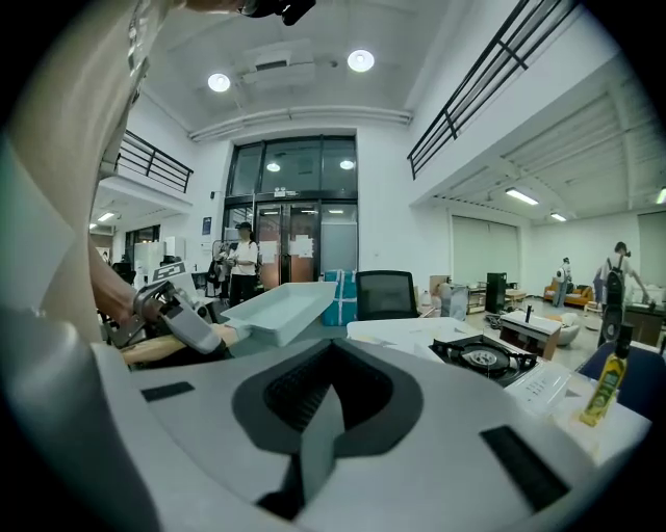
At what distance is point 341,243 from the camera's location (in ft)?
12.248

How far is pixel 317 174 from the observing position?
3.680 m

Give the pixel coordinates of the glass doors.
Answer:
(296, 246)

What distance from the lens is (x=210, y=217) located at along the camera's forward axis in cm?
339.4

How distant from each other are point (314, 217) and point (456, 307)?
3.899 m

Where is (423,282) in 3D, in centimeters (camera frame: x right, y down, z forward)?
(215.4, 47.0, 345.1)

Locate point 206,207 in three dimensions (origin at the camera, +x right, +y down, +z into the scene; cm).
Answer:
(-335.4, -146.9, 338.4)

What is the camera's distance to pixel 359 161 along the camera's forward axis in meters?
3.397

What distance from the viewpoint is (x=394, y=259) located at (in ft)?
11.311

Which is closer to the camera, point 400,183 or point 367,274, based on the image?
point 367,274

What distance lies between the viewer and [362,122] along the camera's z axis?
334.6 centimetres

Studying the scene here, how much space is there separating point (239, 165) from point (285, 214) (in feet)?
7.403

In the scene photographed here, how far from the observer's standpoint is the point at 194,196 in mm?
3356

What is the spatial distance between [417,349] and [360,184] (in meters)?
3.691

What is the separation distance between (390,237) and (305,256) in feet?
6.673

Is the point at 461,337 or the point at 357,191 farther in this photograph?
the point at 357,191

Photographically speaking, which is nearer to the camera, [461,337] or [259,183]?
[461,337]

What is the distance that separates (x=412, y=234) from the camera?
341.7 centimetres
